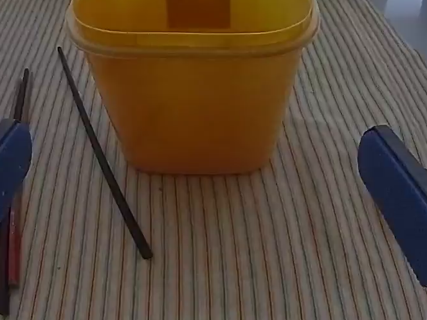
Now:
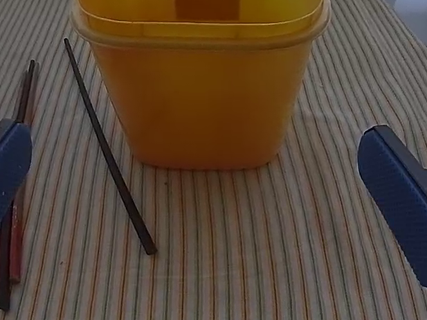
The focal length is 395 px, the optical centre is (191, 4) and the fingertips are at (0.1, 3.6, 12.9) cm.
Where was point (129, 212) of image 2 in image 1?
[125, 217]
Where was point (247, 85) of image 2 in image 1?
[239, 92]
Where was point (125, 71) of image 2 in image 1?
[119, 79]
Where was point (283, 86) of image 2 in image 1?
[274, 93]
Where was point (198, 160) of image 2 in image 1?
[192, 167]
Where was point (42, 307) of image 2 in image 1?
[41, 311]
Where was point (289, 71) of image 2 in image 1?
[279, 78]
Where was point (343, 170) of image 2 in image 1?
[334, 174]
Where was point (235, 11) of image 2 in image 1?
[226, 21]
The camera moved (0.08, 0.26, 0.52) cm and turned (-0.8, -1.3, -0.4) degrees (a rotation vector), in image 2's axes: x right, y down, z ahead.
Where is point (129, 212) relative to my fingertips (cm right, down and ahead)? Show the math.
Match in image 1: (125, 217)
Lens distortion: too large to triangulate
Depth ≈ 24.3 cm
Right of the camera ≈ -4.2 cm
Down from the camera ≈ 14.3 cm
From the fingertips = (right, down, depth) - fingertips = (-4.2, 14.3, 24.3) - (0.1, 3.6, 12.9) = (-4.3, 10.7, 11.4) cm
Would closing now pinch that exact spot? no
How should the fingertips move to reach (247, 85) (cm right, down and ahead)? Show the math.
Match in image 1: (239, 92)
Lens distortion: small
With the camera's turn undone = (239, 92) rotated by (0.8, 1.3, 0.4) degrees = (247, 87)
Disparity in y = 87 - 85 = 2 px, too small to triangulate
Depth ≈ 21.0 cm
Right of the camera ≈ 3.1 cm
Down from the camera ≈ 4.4 cm
From the fingertips = (right, down, depth) - fingertips = (3.1, 4.4, 21.0) - (0.1, 3.6, 12.9) = (3.0, 0.8, 8.1) cm
Would closing now pinch that exact spot? no
